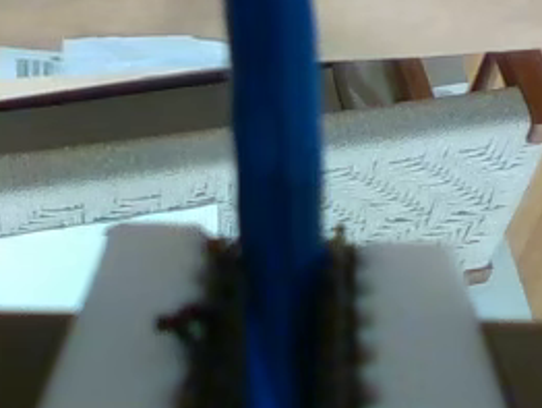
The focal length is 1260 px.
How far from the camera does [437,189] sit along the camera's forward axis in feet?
4.479

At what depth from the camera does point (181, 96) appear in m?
1.434

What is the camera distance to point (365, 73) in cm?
137.8

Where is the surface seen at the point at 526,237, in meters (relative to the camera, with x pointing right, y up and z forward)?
(0.472, -0.061, 2.312)

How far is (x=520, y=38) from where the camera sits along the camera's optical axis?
402mm

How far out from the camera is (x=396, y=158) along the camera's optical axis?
50.91 inches

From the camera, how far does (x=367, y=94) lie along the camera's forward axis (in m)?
1.365

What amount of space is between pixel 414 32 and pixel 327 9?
0.108ft

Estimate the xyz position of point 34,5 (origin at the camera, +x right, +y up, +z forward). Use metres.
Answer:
(-0.065, 0.054, 0.352)

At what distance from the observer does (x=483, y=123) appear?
50.54 inches

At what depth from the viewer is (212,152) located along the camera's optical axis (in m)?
1.349

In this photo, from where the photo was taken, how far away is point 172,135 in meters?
1.358

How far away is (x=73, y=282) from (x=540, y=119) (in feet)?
1.829

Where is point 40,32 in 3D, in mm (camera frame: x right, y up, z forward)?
(-65, 48, 363)
